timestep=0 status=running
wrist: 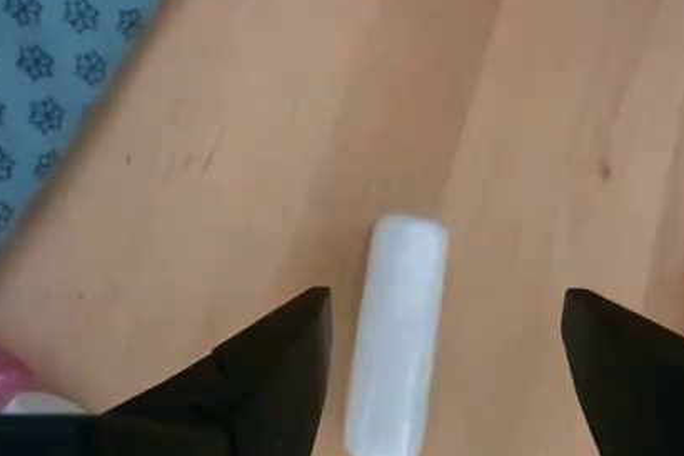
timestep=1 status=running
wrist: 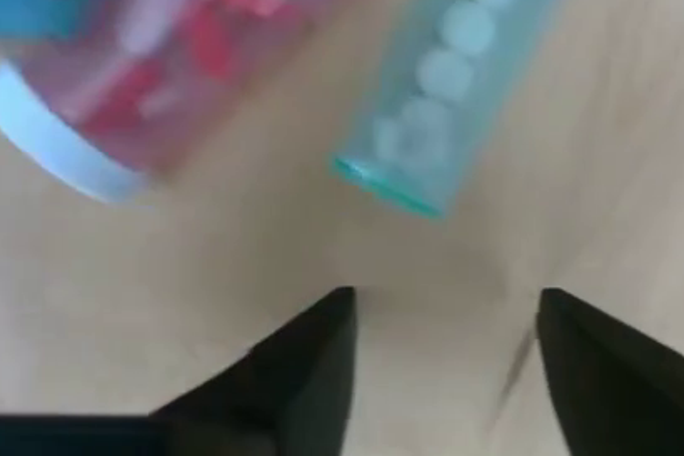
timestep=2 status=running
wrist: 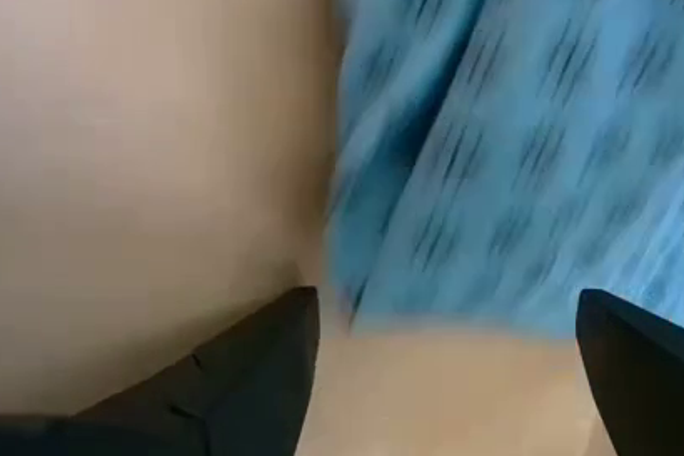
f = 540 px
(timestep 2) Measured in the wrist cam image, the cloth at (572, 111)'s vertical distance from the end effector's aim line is 3.9 cm up.
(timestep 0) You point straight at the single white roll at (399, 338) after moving 0.8 cm left and 4.8 cm down.
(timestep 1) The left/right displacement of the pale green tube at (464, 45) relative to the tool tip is 0.4 cm right.
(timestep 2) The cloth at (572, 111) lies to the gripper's right.
